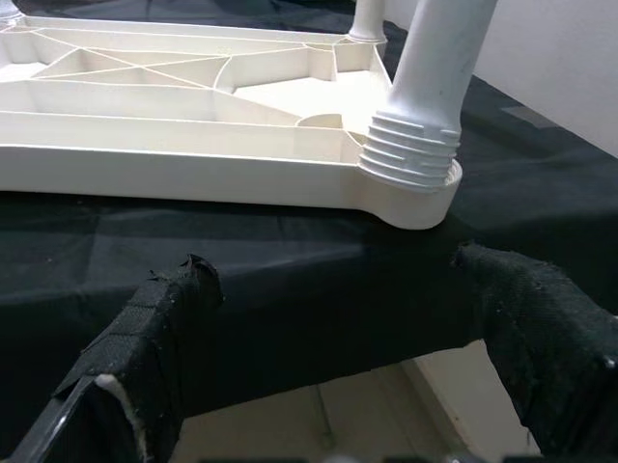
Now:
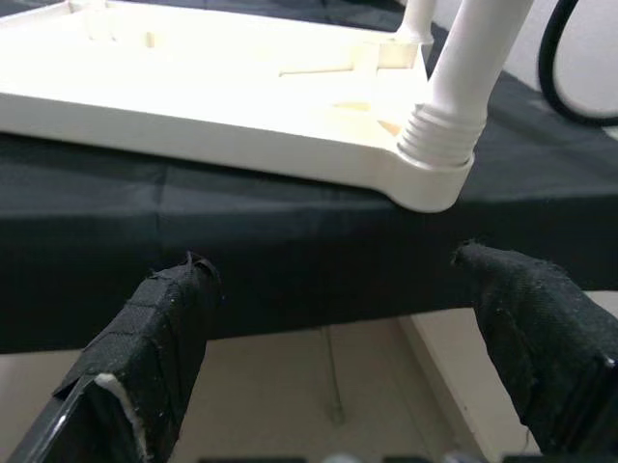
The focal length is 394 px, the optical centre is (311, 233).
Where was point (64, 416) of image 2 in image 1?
on the gripper
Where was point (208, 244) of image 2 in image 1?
hidden
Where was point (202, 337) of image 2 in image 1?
on the gripper
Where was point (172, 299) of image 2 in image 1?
on the gripper
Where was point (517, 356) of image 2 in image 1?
on the gripper
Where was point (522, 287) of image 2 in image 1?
on the gripper
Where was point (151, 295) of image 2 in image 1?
on the gripper
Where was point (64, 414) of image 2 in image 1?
on the gripper
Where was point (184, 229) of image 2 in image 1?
hidden
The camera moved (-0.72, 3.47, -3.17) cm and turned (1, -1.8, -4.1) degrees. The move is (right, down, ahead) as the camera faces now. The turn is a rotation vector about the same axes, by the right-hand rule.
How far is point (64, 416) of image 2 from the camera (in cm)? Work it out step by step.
Same point in image 1: it moves with the camera, so can't triangulate
Depth by eye ≈ 5.5 cm
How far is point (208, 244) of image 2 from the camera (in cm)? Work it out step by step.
Same point in image 1: hidden, so can't triangulate
Depth by eye ≈ 24.3 cm
